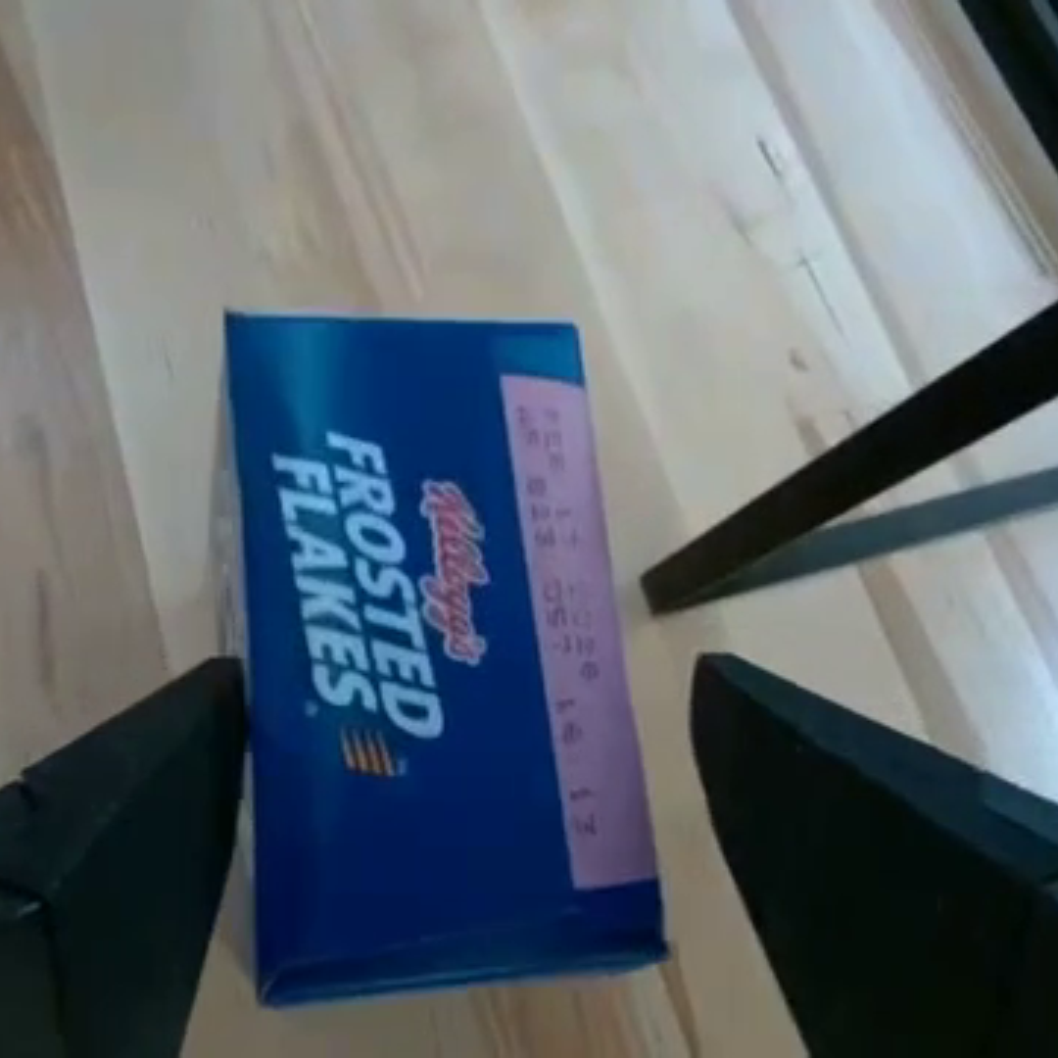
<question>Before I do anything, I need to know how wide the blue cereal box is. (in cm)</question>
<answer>3.7</answer>
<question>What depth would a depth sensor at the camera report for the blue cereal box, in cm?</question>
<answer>8.8</answer>
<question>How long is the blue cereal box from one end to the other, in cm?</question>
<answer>6.7</answer>
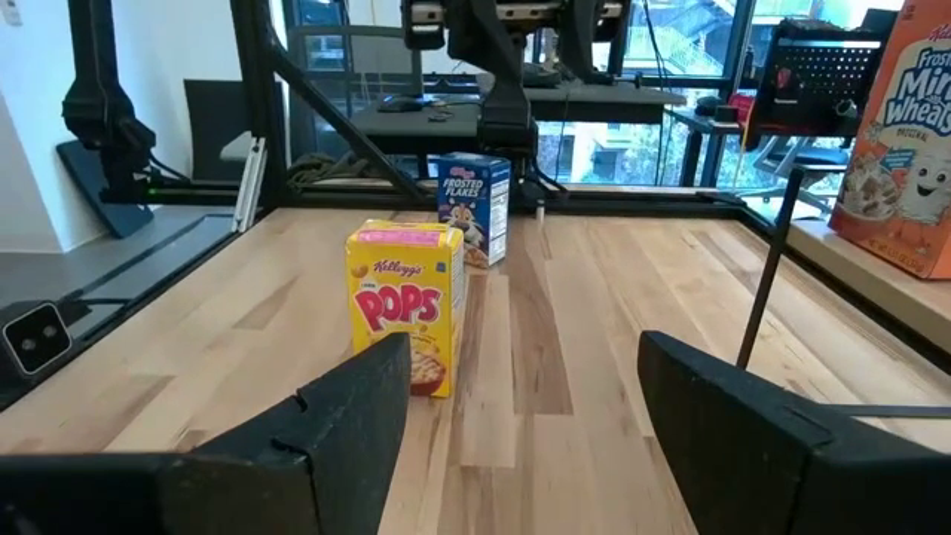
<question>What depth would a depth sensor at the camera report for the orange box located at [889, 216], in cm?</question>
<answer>23.5</answer>
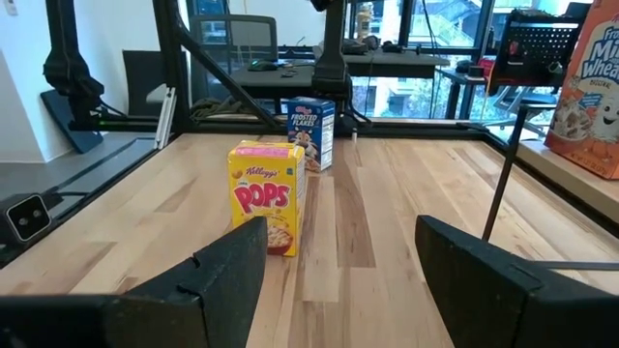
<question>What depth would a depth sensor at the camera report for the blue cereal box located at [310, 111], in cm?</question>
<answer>53.8</answer>
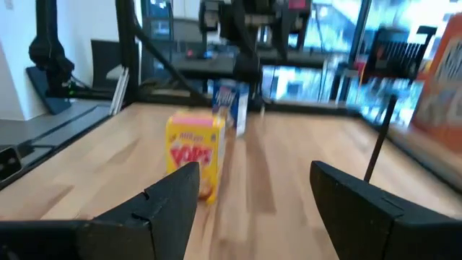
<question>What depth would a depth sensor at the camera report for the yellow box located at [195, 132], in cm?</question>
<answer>31.0</answer>
